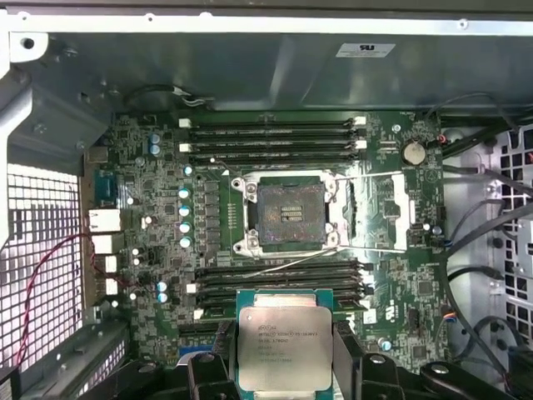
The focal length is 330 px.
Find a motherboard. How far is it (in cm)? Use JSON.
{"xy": [284, 199], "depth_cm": 28.8}
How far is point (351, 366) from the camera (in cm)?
11.5
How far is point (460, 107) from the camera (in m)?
0.297
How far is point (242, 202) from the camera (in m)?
0.285
